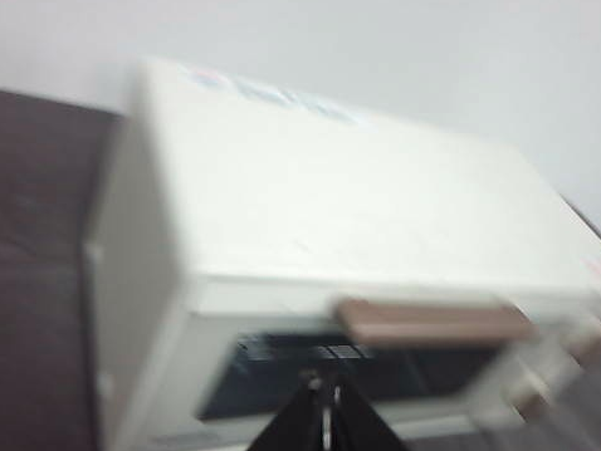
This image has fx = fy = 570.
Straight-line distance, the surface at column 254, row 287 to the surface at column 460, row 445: 336 millimetres.
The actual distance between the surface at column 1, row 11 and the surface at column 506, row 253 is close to 546 millimetres.
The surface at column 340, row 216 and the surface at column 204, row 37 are 437 millimetres apart.
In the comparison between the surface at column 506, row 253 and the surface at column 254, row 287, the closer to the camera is the surface at column 254, row 287.
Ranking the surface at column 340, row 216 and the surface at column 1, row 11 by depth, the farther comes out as the surface at column 1, row 11.
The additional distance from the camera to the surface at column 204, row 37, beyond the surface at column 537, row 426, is 119 millimetres.
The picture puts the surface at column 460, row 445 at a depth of 504 millimetres.
